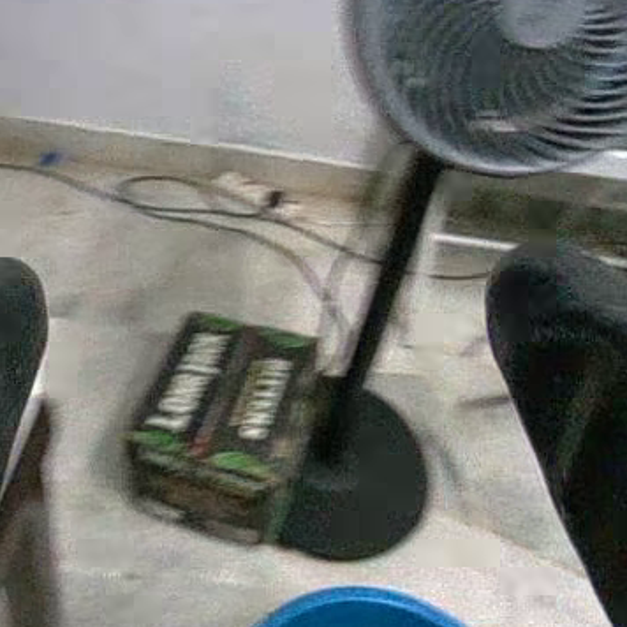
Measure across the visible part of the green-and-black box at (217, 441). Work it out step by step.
Actual size ≈ 25.5 cm
Endpoints: (190, 525), (254, 327)
Size in pixels = √((254 - 190)² + (525 - 327)²) = 208 px
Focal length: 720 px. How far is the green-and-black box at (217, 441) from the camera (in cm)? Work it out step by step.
Distance from the camera = focal length × actual size / size in pixels = 720 × 25.5 / 208 = 88.3 cm
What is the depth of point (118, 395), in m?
1.02
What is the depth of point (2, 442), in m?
0.09
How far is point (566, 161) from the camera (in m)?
0.53
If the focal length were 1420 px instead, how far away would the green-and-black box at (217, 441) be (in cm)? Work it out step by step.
Distance from the camera = focal length × actual size / size in pixels = 1420 × 25.5 / 208 = 174.1 cm
